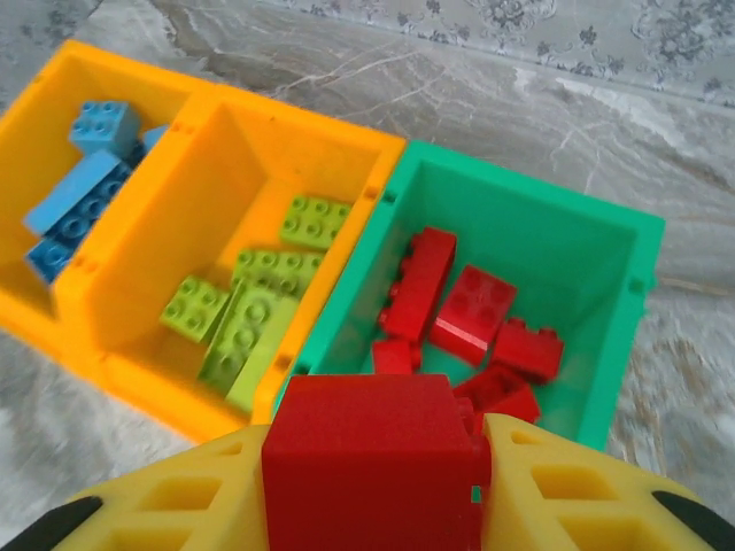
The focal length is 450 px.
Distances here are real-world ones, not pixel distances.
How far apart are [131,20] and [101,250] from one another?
0.308 meters

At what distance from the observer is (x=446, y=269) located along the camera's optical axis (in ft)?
0.810

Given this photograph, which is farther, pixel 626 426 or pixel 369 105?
pixel 369 105

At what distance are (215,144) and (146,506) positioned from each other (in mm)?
230

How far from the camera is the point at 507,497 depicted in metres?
0.062

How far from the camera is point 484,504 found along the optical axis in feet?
0.239

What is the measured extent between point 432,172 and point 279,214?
0.126 m

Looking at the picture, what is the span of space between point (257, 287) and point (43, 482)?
0.564 ft

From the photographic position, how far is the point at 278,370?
188 mm

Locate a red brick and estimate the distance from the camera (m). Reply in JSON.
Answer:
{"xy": [370, 448], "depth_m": 0.071}

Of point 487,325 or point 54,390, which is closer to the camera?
point 487,325

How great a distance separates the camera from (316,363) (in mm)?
186

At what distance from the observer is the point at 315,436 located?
2.92 inches

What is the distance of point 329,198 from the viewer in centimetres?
29.9

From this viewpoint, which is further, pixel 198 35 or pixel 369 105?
pixel 198 35

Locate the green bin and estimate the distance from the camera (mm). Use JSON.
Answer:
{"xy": [523, 194], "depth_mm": 204}

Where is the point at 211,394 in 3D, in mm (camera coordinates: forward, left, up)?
(244, 86, -65)

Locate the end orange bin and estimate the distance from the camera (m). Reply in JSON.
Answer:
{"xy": [70, 70], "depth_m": 0.286}

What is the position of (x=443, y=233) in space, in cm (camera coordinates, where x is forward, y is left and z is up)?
(25.0, -4.2, 2.4)

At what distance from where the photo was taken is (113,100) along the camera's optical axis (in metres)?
0.311
